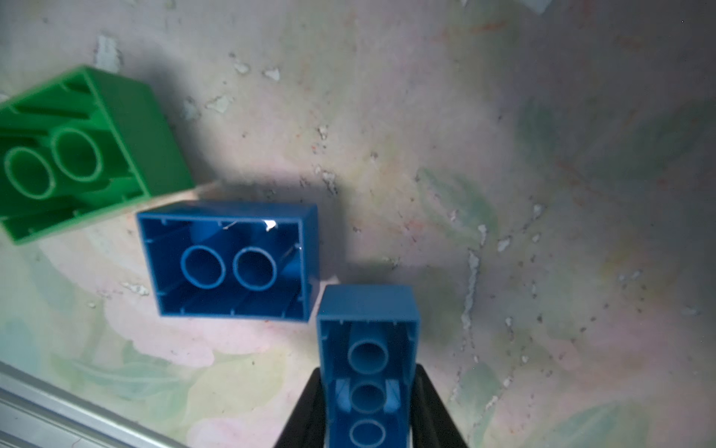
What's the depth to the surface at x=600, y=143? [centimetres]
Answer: 8.2 centimetres
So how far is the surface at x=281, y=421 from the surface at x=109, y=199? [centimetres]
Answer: 11.2 centimetres
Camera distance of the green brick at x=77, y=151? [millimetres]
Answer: 71 millimetres
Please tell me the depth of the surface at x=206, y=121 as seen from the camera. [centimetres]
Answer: 8.4 centimetres
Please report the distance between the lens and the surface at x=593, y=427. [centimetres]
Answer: 11.7 centimetres
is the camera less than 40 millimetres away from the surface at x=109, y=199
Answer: no
